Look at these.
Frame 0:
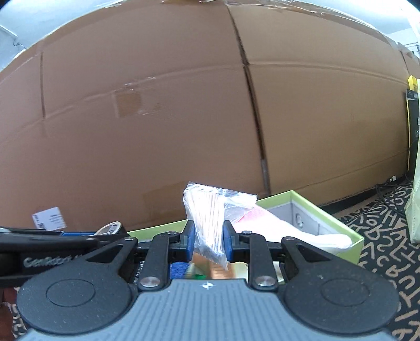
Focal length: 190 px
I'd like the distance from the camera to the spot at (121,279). Approximately 5.4 cm.
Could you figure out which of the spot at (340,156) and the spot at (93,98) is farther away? The spot at (340,156) sits farther back.
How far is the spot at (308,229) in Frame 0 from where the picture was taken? Roughly 25.2 cm from the viewpoint.
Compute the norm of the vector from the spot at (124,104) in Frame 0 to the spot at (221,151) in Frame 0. Around 16.2 cm, point to point.
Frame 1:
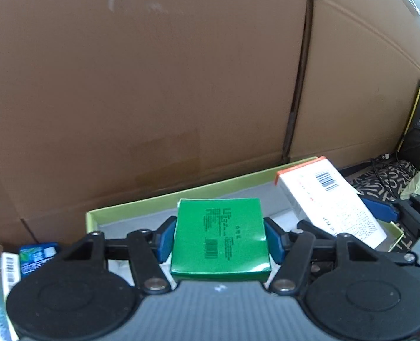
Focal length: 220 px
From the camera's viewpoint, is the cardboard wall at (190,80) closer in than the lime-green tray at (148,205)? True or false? true
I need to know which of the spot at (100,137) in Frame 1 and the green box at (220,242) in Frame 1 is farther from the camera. The farther one is the spot at (100,137) in Frame 1.
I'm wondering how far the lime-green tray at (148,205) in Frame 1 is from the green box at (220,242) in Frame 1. roughly 12.5 cm
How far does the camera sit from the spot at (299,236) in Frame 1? I'd estimate 8.9 cm.
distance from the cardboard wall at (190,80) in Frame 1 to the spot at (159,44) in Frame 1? I'd say 4.3 cm.
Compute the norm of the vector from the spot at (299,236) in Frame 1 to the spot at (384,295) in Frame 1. Roughly 4.9 cm.
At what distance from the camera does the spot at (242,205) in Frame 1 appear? It's about 13.0 cm away.
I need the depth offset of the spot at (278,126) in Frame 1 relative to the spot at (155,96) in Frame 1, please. It's 7.9 cm deeper.
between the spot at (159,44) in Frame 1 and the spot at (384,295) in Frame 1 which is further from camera The spot at (159,44) in Frame 1 is farther.
